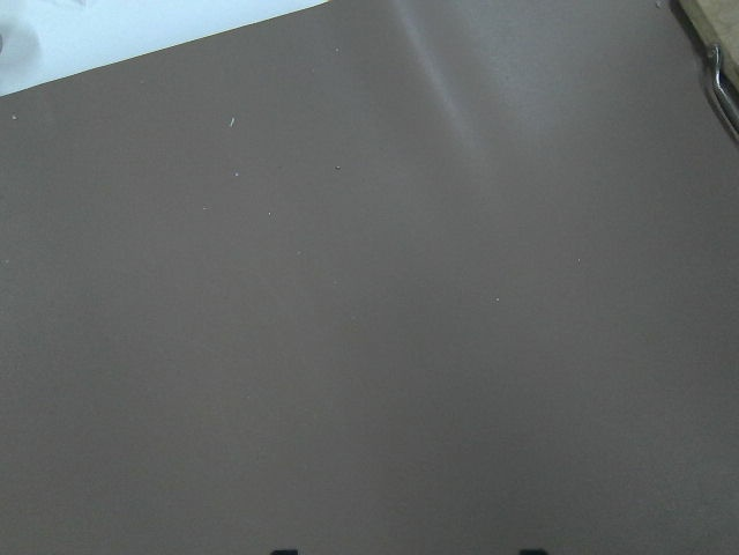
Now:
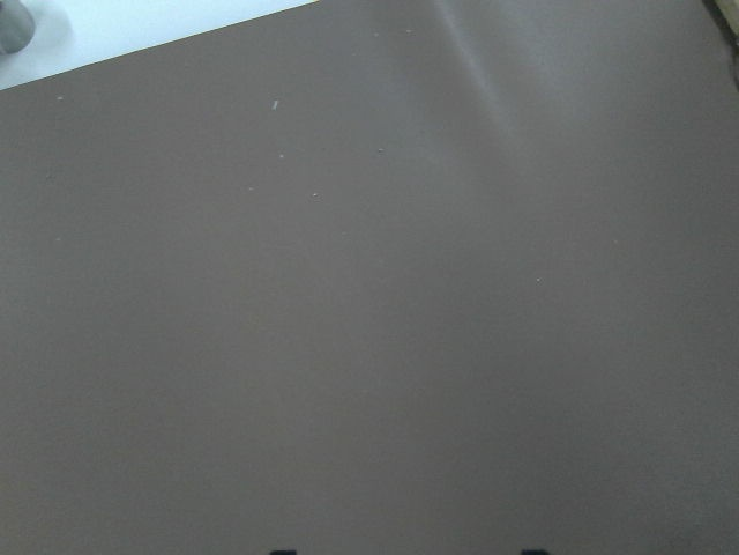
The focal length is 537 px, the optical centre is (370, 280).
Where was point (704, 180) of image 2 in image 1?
[674, 196]
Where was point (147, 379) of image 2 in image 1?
[95, 403]
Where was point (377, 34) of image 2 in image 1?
[336, 49]
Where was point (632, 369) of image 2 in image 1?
[596, 392]
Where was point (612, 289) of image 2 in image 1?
[576, 309]
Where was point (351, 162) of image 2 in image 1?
[308, 180]
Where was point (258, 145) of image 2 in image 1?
[213, 163]
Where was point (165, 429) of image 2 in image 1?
[113, 454]
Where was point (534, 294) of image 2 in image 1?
[494, 314]
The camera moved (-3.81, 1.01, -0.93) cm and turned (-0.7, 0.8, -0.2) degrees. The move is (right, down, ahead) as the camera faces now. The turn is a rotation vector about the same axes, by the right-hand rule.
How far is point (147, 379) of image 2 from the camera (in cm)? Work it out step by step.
Same point in image 1: (95, 403)
Lens distortion: small
With the camera's turn undone = (95, 403) rotated by (0.7, -0.8, 0.2) degrees = (86, 396)
Parallax in x = 86 − 147 = -61 px
Pixels from centre = 86 − 370 = -284 px
Depth = (focal length × move right − pixels from centre × move ahead) / parallax = (537 × (-3.81) − (-284) × (-0.93)) / (-61) = (-2045.97 − 264.12) / (-61) = -2310.09 / (-61) = 37.9 cm
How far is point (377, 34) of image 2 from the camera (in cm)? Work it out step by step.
Same point in image 1: (336, 49)
Lens distortion: small
With the camera's turn undone = (336, 49) rotated by (0.7, -0.8, 0.2) degrees = (329, 41)
Parallax in x = 329 − 377 = -48 px
Pixels from centre = 329 − 370 = -41 px
Depth = (focal length × move right − pixels from centre × move ahead) / parallax = (537 × (-3.81) − (-41) × (-0.93)) / (-48) = (-2045.97 − 38.13) / (-48) = -2084.1 / (-48) = 43.4 cm
